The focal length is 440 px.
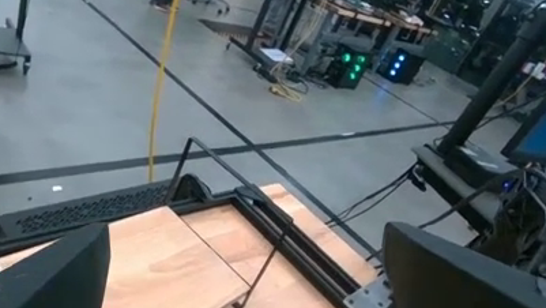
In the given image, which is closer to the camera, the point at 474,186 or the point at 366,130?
the point at 474,186

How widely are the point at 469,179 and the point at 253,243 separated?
620 millimetres

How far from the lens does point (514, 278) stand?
0.080 metres

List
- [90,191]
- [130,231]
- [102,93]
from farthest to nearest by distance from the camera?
1. [102,93]
2. [90,191]
3. [130,231]

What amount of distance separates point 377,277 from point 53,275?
0.841 metres

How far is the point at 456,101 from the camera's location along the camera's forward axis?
5.877 meters

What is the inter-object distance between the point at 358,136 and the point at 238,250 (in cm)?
351.8

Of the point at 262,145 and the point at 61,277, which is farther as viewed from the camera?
the point at 262,145

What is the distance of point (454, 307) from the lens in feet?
0.282

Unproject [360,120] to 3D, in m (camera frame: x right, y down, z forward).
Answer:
(0.839, -0.326, 4.530)

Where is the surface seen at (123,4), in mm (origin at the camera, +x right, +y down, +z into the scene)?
(-1613, -1607, 4611)

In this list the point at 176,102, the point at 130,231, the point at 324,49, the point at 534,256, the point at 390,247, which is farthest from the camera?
the point at 324,49

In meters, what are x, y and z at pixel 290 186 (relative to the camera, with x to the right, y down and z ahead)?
(0.104, 0.208, 2.884)

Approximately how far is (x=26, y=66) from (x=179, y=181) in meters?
2.320

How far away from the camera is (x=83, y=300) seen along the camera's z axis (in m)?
0.083

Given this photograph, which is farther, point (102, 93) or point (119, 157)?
point (102, 93)

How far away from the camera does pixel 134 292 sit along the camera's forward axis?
0.537 m

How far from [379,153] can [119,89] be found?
7.455 feet

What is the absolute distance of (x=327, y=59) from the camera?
5.020m

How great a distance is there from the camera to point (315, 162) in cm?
331.5

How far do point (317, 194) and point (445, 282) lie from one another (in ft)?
9.472

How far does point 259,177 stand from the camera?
2817mm

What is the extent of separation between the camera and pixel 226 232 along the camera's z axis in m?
0.795
